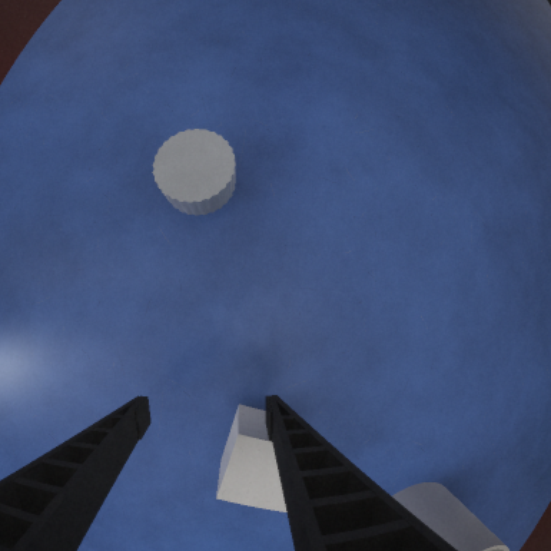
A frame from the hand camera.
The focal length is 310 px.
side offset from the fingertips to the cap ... 0.006 m left
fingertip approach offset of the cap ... 0.013 m
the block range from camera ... 0.134 m
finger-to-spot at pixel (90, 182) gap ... 0.154 m
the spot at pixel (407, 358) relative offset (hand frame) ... 0.122 m right, 0.015 m up and 0.031 m forward
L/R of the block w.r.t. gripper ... right
